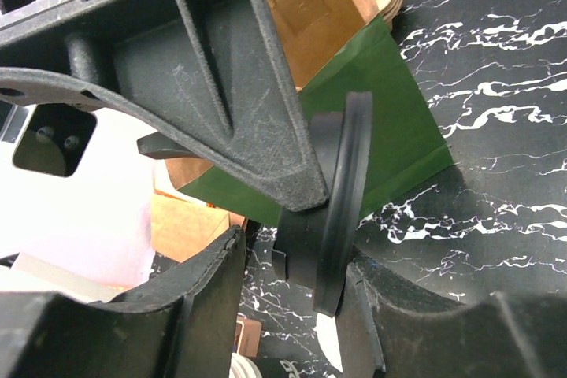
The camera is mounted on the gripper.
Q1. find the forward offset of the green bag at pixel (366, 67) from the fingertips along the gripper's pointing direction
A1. About 0.15 m, forward only.

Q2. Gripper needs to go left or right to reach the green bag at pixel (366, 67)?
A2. The answer is right.

